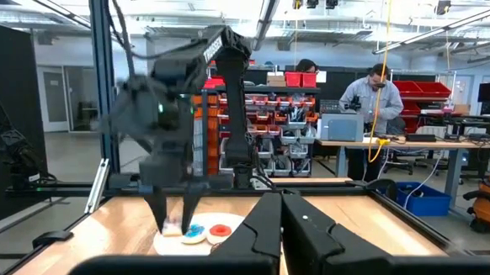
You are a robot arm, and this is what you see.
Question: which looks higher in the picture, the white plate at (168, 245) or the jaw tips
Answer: The jaw tips.

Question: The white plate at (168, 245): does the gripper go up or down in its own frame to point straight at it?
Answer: Down.

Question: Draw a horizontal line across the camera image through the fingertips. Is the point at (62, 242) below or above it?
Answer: Below.

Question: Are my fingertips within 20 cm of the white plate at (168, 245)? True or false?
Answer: False.

